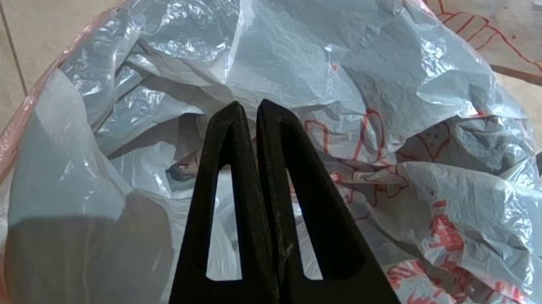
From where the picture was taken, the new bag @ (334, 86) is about 285 millimetres away.
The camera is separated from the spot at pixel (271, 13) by 262 millimetres.
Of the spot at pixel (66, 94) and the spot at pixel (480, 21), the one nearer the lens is the spot at pixel (66, 94).
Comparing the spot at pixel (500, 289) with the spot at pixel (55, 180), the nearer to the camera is the spot at pixel (55, 180).
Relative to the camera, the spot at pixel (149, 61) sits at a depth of 247 millimetres.
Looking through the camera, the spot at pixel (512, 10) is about 492 millimetres away.
